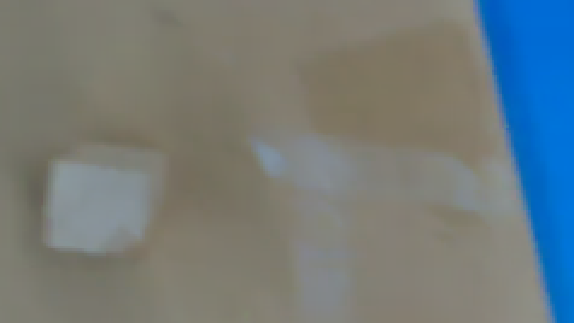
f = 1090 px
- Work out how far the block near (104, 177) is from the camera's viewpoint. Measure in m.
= 0.387
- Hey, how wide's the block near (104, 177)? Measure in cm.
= 3.9
